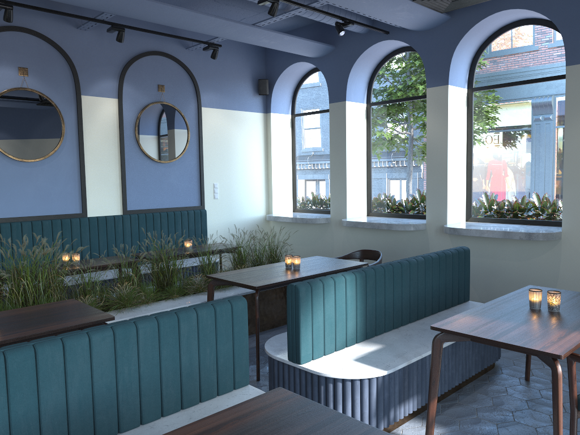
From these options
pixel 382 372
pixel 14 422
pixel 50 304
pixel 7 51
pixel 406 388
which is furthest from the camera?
pixel 7 51

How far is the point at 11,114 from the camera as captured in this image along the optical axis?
5744 mm

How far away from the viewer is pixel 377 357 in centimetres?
322

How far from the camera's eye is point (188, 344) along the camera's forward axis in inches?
99.4

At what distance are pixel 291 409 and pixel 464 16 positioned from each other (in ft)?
17.7

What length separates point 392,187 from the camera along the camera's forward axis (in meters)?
7.29

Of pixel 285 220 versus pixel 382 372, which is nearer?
pixel 382 372

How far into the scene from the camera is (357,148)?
24.2 feet

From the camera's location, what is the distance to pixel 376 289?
11.8 ft

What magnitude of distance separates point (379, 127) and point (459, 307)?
12.0 ft

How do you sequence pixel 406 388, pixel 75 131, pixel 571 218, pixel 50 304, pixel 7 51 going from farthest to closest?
pixel 75 131 → pixel 7 51 → pixel 571 218 → pixel 50 304 → pixel 406 388

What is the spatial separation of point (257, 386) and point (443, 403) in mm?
1377

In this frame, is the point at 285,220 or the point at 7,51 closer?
the point at 7,51

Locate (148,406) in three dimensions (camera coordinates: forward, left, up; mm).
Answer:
(2384, 674, -897)

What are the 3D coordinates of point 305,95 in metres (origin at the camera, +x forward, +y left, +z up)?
(8.41, -0.26, 2.04)

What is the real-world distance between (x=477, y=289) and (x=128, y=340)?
468cm

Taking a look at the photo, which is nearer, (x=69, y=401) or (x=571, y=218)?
(x=69, y=401)

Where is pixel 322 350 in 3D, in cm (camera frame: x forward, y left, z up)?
(323, -21, -86)

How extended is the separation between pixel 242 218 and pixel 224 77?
2.23m

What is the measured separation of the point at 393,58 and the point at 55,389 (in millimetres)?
6338

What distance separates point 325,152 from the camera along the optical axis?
8177 mm

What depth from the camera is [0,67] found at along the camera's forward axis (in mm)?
5654

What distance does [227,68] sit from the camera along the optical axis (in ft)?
25.6
